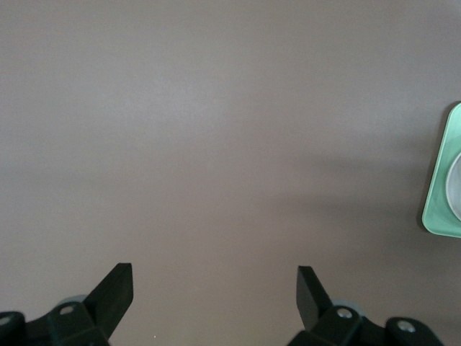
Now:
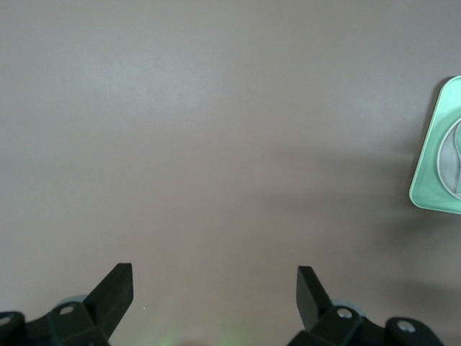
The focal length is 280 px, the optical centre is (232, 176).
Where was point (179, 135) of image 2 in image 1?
[188, 164]
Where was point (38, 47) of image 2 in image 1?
[56, 85]
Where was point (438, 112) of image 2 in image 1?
[447, 138]
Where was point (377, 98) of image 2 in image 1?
[383, 124]
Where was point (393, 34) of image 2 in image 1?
[397, 61]
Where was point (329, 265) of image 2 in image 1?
[341, 293]
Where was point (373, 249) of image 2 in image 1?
[386, 276]
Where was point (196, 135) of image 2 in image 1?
[204, 164]
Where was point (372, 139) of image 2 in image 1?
[381, 165]
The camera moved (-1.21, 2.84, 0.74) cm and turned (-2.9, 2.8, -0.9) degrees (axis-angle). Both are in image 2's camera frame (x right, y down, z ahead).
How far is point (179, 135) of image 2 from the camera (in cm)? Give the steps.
Match in image 1: (188, 164)
Lens distortion: small
Corrected for the turn = (188, 164) rotated by (2.9, -2.8, 0.9) degrees = (174, 149)
Parallax in y = 149 − 135 = 14 px
Pixels from centre = 149 − 176 = -27 px
Depth = (focal length × move down − pixels from centre × move ahead) ÷ parallax = (280 × 2.84 − (-27) × 0.74) ÷ 14 = (795.2 − (-19.98)) ÷ 14 = 815.18 ÷ 14 = 58.2 cm
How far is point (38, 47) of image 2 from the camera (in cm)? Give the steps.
Match in image 1: (56, 85)
Lens distortion: small
Corrected for the turn = (56, 85) rotated by (2.9, -2.8, 0.9) degrees = (34, 63)
Parallax in y = 63 − 47 = 16 px
Pixels from centre = 63 − 176 = -113 px
Depth = (focal length × move down − pixels from centre × move ahead) ÷ parallax = (280 × 2.84 − (-113) × 0.74) ÷ 16 = (795.2 − (-83.62)) ÷ 16 = 878.82 ÷ 16 = 54.9 cm
